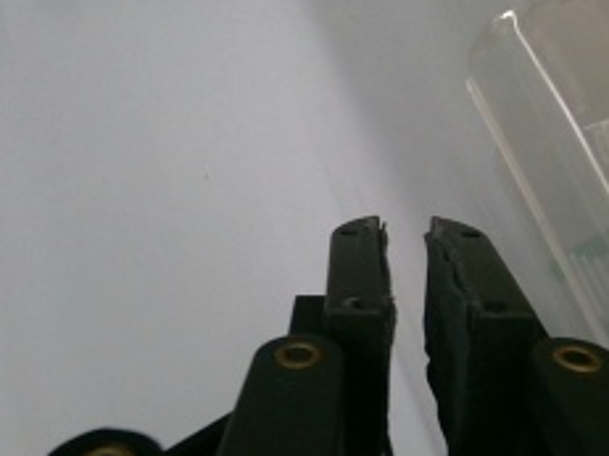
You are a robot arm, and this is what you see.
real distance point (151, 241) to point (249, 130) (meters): 0.059
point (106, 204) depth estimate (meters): 0.240
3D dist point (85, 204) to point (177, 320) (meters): 0.065
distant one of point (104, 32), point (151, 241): point (104, 32)
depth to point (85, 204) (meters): 0.242
